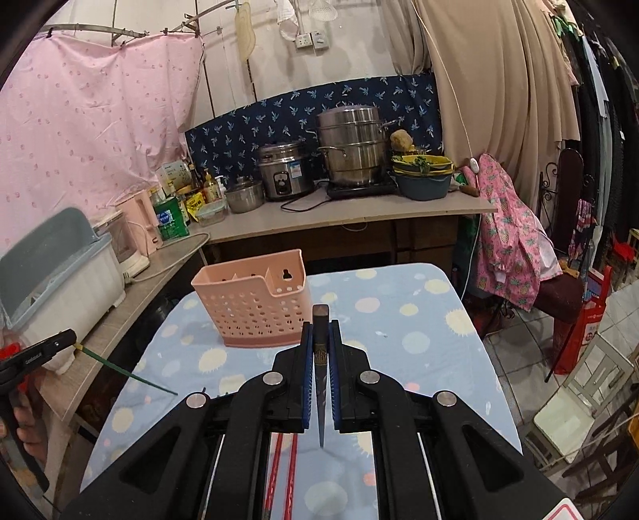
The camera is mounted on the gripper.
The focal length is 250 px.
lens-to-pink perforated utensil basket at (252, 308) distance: 378mm
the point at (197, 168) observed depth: 1268mm
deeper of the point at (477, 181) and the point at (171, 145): the point at (171, 145)
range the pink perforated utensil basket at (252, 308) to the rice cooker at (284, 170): 795mm
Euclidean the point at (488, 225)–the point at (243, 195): 1037mm
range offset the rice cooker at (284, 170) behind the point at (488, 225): 206mm
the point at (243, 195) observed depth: 1027mm
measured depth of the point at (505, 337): 1063mm
